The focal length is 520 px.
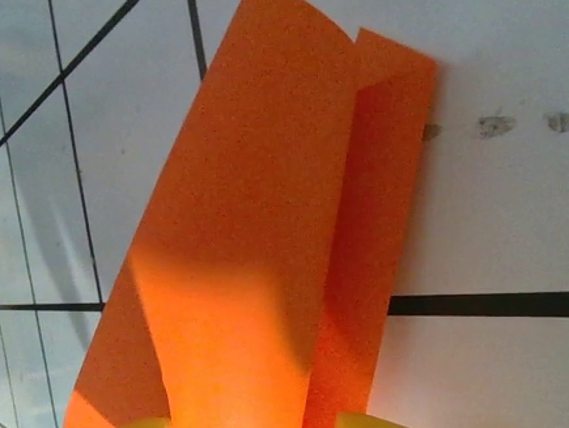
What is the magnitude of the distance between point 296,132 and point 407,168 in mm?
23

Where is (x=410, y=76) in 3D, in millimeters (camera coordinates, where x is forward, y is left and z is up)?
(94, -22, 24)

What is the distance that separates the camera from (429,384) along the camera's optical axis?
0.10 meters

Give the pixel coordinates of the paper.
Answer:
(267, 262)

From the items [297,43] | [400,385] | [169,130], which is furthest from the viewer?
[169,130]

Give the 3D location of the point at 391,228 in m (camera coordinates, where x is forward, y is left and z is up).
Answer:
(0.093, -0.019, -0.003)

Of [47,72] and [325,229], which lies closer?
[325,229]

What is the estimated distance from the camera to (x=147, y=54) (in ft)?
0.54

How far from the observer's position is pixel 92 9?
19.0 cm

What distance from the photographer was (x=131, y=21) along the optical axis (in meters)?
0.17

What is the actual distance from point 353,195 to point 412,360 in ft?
0.12

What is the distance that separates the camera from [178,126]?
0.15 metres

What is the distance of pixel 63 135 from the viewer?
0.22 metres

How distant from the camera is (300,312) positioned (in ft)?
0.28

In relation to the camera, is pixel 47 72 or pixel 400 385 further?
pixel 47 72

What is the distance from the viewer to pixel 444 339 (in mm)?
97

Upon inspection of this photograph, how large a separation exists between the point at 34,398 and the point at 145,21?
25.9 centimetres
